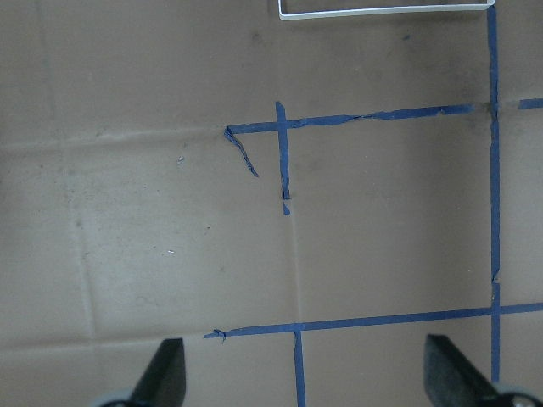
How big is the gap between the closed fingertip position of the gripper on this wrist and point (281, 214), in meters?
0.299

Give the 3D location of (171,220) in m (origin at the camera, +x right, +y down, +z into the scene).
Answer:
(-0.121, 0.023, 0.456)

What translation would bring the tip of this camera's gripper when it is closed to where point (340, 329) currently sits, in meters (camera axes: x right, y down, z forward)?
(0.067, 0.096, 0.316)

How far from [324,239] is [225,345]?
0.177m

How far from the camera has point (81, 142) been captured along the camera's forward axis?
44.2cm

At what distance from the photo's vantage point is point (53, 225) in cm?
45.5

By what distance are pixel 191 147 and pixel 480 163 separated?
0.331 metres

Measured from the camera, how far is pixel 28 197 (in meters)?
0.450

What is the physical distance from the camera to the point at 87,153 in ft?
1.456

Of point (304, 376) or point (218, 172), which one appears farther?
point (304, 376)

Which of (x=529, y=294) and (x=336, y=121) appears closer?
(x=336, y=121)

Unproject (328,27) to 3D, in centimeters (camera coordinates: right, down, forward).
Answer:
(5.7, -18.9, 42.7)

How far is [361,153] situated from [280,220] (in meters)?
0.120

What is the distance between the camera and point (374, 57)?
43.2 cm

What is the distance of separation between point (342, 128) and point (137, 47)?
0.243 metres

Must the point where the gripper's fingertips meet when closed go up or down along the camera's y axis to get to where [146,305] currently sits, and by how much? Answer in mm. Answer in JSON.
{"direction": "down", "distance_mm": 66}

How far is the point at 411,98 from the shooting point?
43.8cm

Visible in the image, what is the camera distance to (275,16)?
16.73 inches

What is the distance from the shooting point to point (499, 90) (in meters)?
0.437

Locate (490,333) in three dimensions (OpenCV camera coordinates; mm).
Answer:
(262, 163, 478)

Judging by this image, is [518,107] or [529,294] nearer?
[518,107]

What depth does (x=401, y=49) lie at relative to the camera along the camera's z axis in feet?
1.413

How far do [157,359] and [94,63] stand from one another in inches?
15.71

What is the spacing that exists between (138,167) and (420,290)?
360 mm

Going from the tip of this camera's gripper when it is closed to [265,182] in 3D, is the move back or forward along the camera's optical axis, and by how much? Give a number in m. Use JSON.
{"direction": "forward", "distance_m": 0.291}
